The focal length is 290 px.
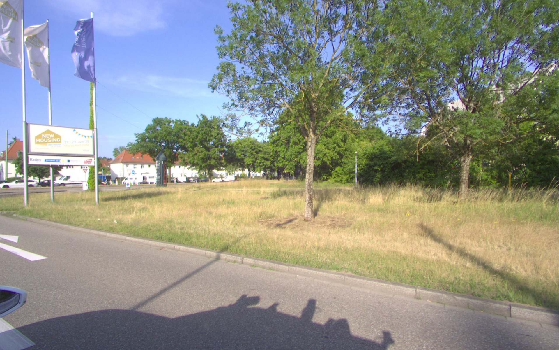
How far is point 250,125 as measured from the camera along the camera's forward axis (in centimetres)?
1296

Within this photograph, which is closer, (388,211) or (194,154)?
(388,211)

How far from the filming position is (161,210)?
13.6 metres

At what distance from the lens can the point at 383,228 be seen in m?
8.51

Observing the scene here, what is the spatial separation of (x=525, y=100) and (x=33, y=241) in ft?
57.7

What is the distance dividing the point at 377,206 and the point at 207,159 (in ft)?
129

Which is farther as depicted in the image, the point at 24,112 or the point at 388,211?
the point at 24,112

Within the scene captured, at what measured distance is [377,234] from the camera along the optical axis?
803cm

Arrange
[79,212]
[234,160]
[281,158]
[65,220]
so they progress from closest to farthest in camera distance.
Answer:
[65,220]
[79,212]
[281,158]
[234,160]

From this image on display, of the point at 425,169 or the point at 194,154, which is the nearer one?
the point at 425,169

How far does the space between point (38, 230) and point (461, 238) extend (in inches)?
482

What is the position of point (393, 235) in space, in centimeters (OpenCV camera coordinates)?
(309, 144, 778)

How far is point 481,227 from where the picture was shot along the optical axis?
842cm

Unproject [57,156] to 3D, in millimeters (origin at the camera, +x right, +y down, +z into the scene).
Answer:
(-12472, -1286, 16038)

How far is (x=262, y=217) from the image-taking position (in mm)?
12108

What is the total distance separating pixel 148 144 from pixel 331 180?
40.0 metres

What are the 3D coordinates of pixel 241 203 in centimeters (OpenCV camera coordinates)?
(-221, 127, 1640)

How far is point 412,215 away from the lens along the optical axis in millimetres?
10236

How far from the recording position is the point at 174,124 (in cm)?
5794

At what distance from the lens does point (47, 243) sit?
708cm

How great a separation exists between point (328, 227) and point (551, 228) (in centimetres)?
580

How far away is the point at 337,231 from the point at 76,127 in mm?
16486

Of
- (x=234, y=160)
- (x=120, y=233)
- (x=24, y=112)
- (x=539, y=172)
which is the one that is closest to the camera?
(x=120, y=233)
